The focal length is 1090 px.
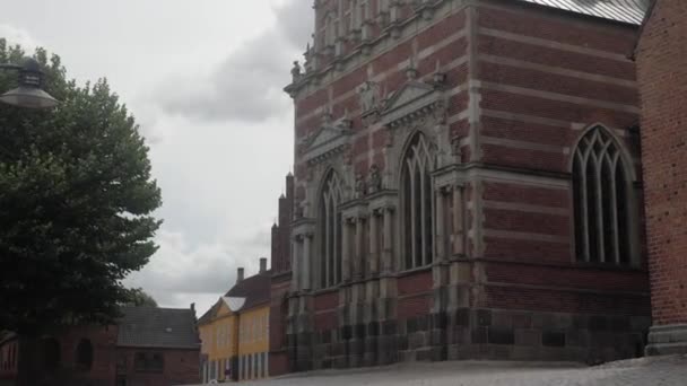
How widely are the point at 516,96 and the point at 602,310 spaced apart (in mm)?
6359

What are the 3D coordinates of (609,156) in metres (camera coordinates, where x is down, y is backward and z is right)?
(-1.06, -31.50, 7.69)

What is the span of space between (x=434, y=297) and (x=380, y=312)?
305 centimetres

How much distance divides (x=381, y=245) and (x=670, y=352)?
46.7ft

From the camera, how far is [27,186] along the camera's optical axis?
2955 cm

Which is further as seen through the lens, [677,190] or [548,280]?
[548,280]

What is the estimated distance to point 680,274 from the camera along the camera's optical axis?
20312mm

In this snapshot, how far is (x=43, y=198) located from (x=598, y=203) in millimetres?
15544

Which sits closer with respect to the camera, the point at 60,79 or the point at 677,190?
the point at 677,190

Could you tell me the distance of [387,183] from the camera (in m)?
33.1

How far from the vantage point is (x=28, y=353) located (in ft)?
128

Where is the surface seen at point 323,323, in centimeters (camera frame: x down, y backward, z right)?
(440, -3672, -67)

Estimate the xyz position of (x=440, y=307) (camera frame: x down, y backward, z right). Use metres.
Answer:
(3.10, -29.42, 2.61)

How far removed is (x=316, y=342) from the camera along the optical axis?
36.9m

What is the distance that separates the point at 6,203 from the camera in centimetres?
2950

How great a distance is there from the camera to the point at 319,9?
1550 inches

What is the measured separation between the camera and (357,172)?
35000 millimetres

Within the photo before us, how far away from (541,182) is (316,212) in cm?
1031

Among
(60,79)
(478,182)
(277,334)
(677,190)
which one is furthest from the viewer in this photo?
(277,334)

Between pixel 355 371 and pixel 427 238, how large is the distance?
437 cm

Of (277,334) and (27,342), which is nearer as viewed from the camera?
(27,342)

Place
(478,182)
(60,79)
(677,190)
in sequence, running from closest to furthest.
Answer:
(677,190) → (478,182) → (60,79)

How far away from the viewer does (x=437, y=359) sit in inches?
1149
